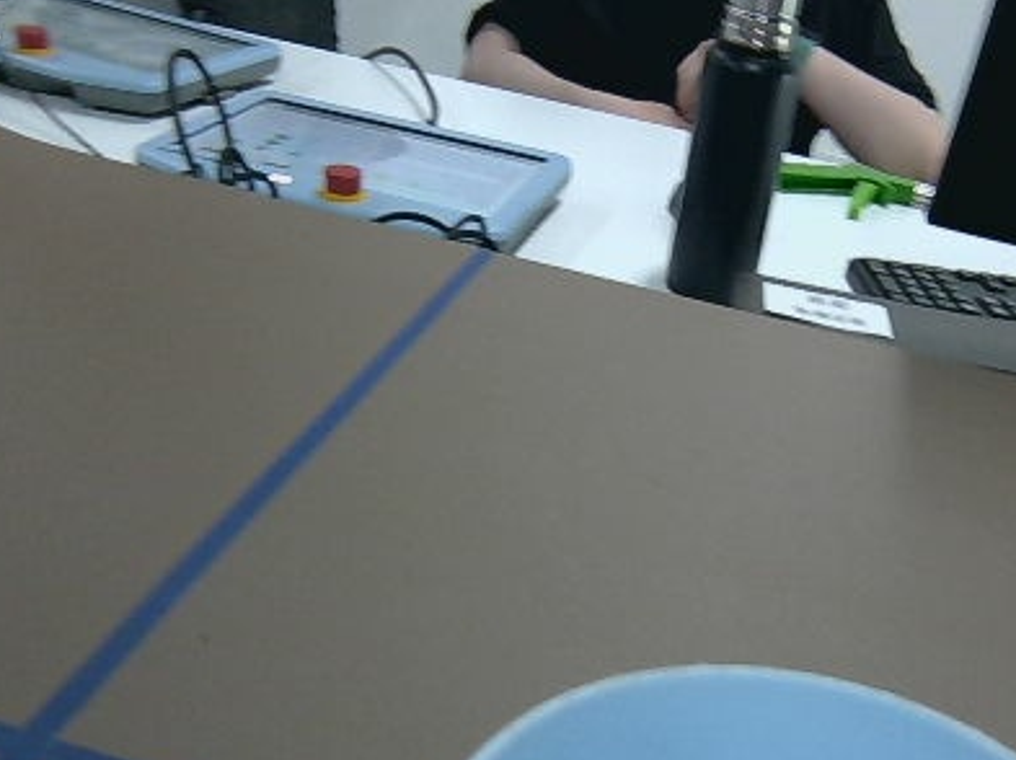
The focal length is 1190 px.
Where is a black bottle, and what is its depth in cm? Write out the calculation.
Position in the image: (748, 84)
Opposite edges: (694, 131), (781, 149)
Apparent size = sqrt((781 - 694)**2 + (149 - 131)**2) = 89 px
True size ~ 6.1 cm
Depth = focal length * true size / apparent size = 1190 * 6.1 / 89 = 81.6 cm
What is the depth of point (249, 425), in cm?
46.9
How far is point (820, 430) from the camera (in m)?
0.546
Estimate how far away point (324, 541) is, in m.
0.415
